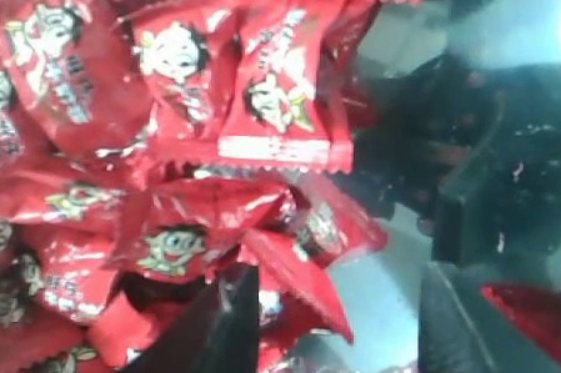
Q1. At which pixel can you see a red candy, and how far away, in meters? Don't guess: give skip if it isn't shown.
A1. 297,288, 0.13m

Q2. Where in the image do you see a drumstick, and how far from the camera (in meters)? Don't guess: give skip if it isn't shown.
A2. skip

